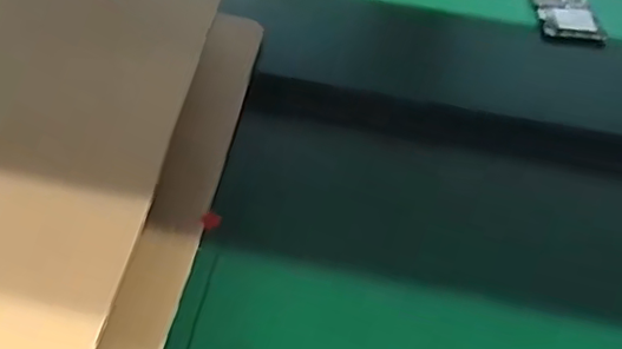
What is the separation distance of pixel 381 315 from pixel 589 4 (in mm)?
490

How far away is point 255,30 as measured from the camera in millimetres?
653

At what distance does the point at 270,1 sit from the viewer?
2.470 feet

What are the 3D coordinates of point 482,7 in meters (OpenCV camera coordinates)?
(0.185, -0.182, 0.762)

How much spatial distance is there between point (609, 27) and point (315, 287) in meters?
0.482

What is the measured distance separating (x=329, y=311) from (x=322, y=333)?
0.053 ft

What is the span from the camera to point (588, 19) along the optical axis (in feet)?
2.486

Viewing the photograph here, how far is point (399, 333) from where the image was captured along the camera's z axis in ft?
1.549

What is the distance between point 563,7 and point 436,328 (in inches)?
17.88

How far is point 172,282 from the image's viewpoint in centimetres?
46.7

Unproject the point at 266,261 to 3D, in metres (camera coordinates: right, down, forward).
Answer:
(-0.033, 0.064, 0.495)

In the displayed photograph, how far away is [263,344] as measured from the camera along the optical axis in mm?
462

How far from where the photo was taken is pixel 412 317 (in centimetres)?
47.6

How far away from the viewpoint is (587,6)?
0.774m

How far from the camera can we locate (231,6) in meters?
0.743

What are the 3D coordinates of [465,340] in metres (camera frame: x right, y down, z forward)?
(0.103, 0.111, 0.461)
